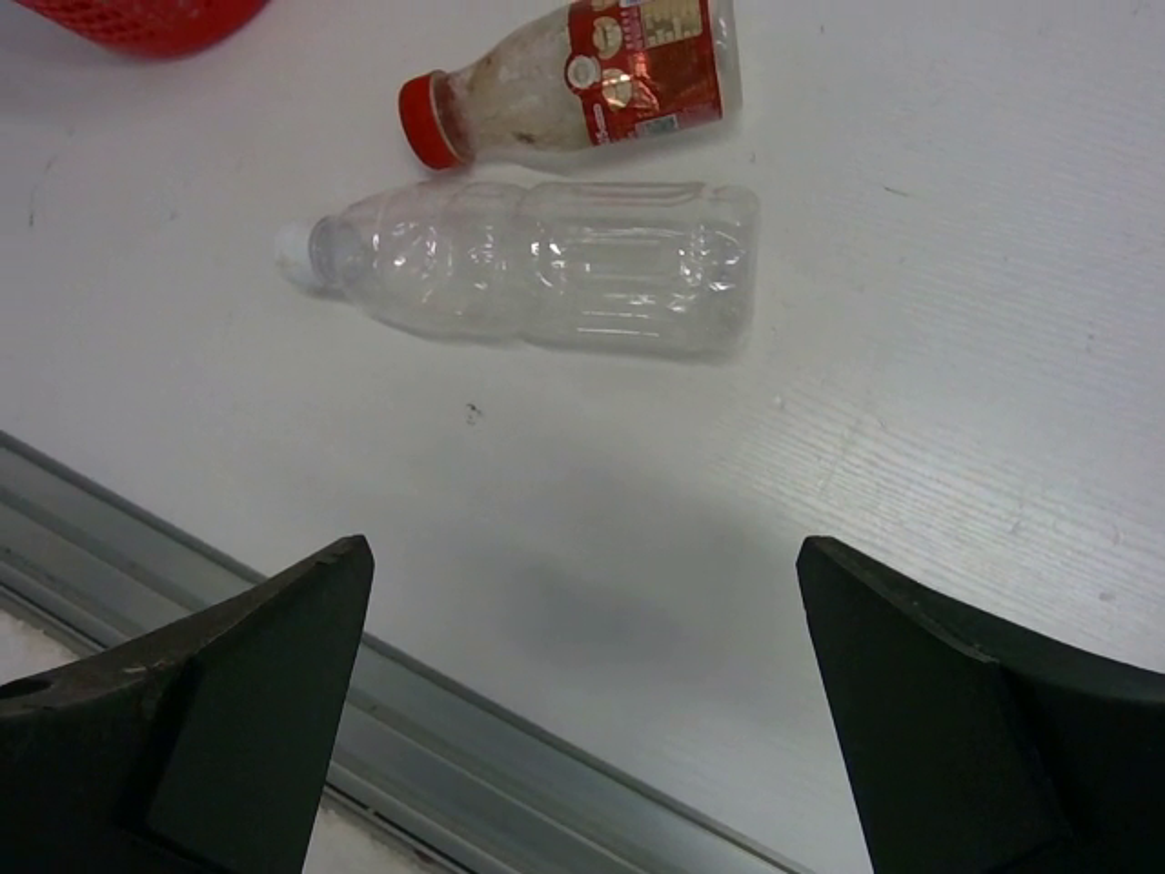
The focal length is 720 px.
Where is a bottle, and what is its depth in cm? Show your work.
Position in the image: (605, 268)
Endpoints: (279, 265), (752, 272)
Apparent span = sqrt((752 - 279)**2 + (272 - 265)**2) = 473 px
Real span ~ 21.0 cm
Distance = focal length * real span / apparent span = 720 * 21.0 / 473 = 32.0 cm
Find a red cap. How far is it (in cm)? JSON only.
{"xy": [419, 95], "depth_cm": 31.3}
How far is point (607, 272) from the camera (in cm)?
29.7
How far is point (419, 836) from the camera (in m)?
0.322
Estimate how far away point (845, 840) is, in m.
0.281
